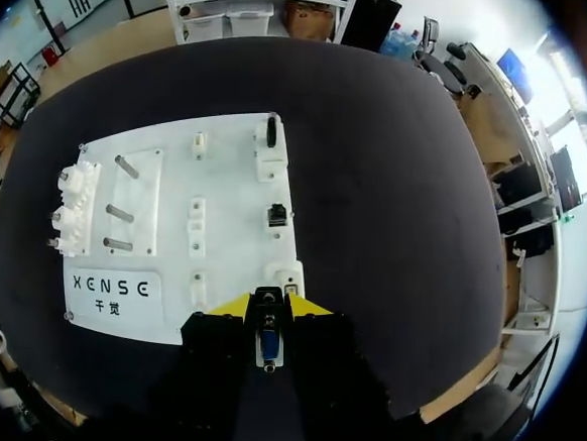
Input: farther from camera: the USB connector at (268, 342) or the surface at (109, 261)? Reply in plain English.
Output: I think the surface at (109, 261).
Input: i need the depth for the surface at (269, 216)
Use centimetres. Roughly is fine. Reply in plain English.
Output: 19 cm.
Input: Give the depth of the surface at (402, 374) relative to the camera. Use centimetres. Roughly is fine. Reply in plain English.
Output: The depth is 20 cm.
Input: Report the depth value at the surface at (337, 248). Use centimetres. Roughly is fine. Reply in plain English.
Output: The camera is 22 cm from the surface at (337, 248).
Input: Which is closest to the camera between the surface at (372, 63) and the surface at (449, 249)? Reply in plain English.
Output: The surface at (449, 249) is in front.
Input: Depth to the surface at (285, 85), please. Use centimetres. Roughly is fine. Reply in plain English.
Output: The camera is 26 cm from the surface at (285, 85).
